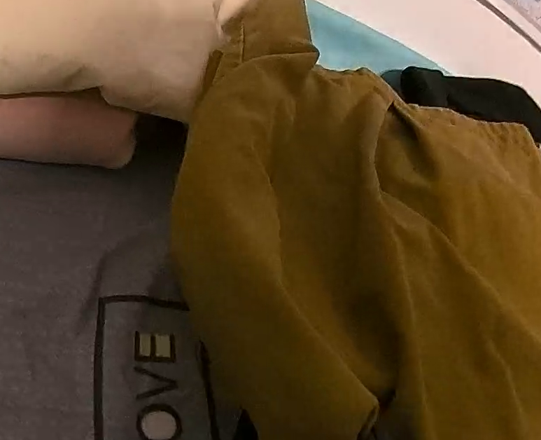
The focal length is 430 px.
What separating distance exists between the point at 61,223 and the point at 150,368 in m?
0.07

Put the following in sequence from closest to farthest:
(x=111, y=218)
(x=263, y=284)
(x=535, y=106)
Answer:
(x=263, y=284) → (x=111, y=218) → (x=535, y=106)

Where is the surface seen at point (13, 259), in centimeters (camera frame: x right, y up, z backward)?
(-9.1, -1.0, -13.3)

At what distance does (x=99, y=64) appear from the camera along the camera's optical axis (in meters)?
0.16

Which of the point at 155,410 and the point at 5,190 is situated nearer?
the point at 155,410

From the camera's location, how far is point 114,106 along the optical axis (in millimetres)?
171

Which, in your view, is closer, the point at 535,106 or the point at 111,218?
the point at 111,218

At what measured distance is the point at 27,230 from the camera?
0.470 feet

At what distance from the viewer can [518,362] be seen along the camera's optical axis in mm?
131

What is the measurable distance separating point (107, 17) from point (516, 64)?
0.48m

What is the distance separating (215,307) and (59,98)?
11.5 cm

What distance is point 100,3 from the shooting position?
0.16 m

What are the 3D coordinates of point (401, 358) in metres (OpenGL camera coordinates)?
(0.039, -0.040, -0.119)

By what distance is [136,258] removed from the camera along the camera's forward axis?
0.15m

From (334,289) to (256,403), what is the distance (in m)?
0.05

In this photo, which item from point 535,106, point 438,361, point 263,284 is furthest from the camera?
point 535,106

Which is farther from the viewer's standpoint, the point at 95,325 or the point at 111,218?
the point at 111,218

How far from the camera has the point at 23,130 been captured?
15.1cm

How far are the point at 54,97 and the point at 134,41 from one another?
39mm

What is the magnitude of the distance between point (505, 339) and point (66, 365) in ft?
0.49

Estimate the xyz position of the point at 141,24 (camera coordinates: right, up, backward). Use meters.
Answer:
(-0.055, 0.086, -0.167)

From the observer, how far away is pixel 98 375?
0.12 metres

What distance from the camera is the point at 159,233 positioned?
166 mm
